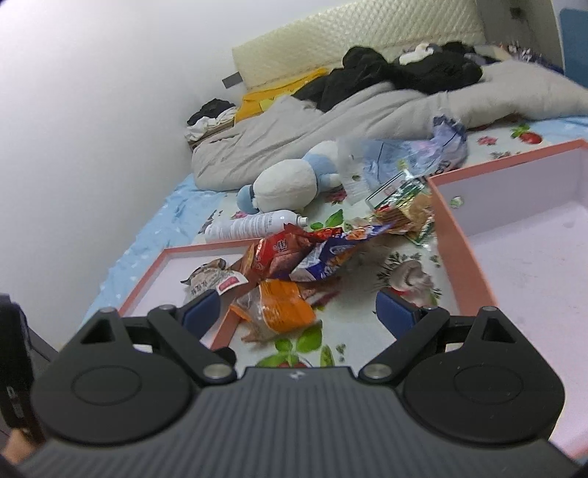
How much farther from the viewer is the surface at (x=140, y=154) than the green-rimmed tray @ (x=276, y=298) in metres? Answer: no green-rimmed tray in this image
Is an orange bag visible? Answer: yes
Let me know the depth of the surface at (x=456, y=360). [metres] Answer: approx. 0.054 m
